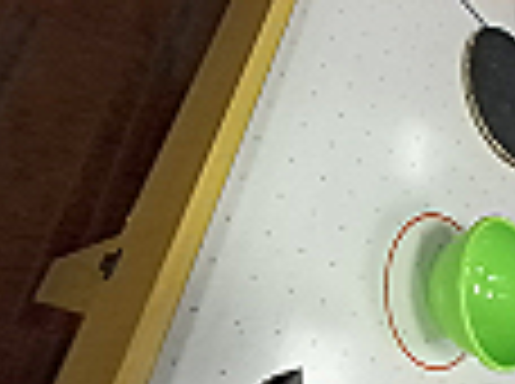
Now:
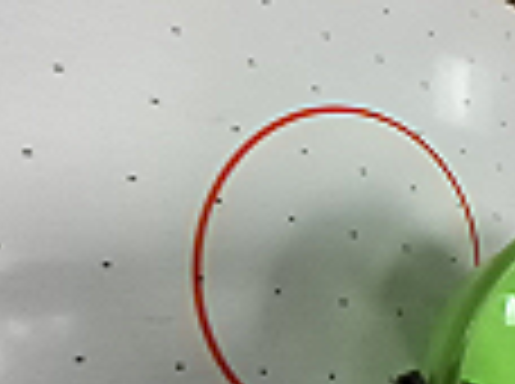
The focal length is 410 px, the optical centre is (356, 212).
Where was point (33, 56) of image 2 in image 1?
[344, 188]
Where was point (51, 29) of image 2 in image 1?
[349, 177]
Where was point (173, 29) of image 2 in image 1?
[382, 176]
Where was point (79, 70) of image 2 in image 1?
[355, 194]
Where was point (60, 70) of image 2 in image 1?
[349, 193]
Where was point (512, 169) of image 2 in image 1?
hidden
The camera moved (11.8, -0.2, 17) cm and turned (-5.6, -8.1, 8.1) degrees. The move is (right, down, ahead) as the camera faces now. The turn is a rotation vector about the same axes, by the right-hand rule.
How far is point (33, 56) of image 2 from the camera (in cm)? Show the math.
In image 1: (344, 188)
Lens distortion: small
Corrected for the turn = (344, 188) rotated by (5.6, 8.1, -8.1) degrees = (396, 145)
Disparity in x = 396 - 33 = 363 px
Pixels from centre = 396 - 356 = 40 px
Depth = (focal length × move right - pixels from centre × move ahead) / disparity = (410 × 11.8 - 40 × 17) / 363 = (4838 - 680) / 363 = 4158 / 363 = 11.5 cm
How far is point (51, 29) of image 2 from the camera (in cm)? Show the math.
In image 1: (349, 177)
Lens distortion: small
Corrected for the turn = (349, 177) rotated by (5.6, 8.1, -8.1) degrees = (400, 133)
Disparity in x = 400 - 51 = 349 px
Pixels from centre = 400 - 356 = 44 px
Depth = (focal length × move right - pixels from centre × move ahead) / disparity = (410 × 11.8 - 44 × 17) / 349 = (4838 - 748) / 349 = 4090 / 349 = 11.7 cm
